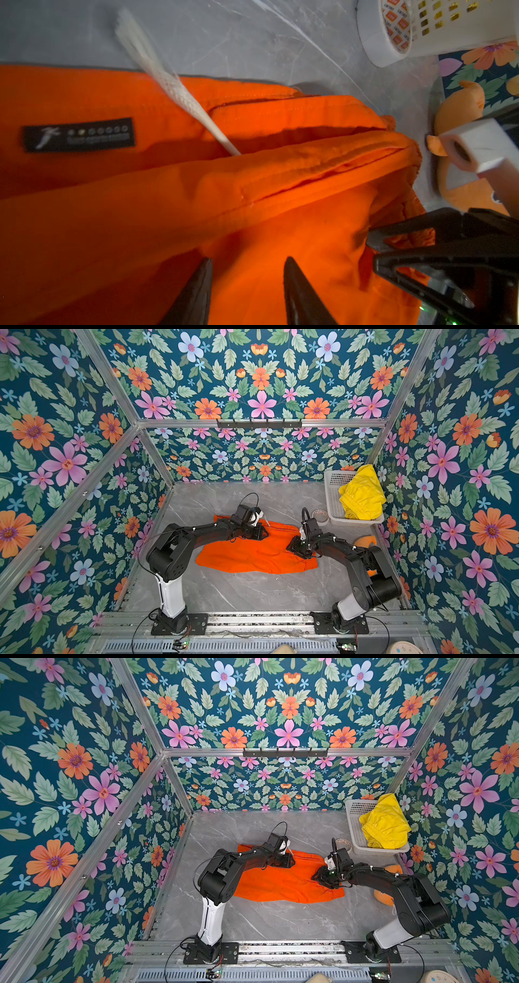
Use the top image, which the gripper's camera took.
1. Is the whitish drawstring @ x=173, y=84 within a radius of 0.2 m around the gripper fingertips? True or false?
true
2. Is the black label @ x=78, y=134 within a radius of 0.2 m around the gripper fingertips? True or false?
true
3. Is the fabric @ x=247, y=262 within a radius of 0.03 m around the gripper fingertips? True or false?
true
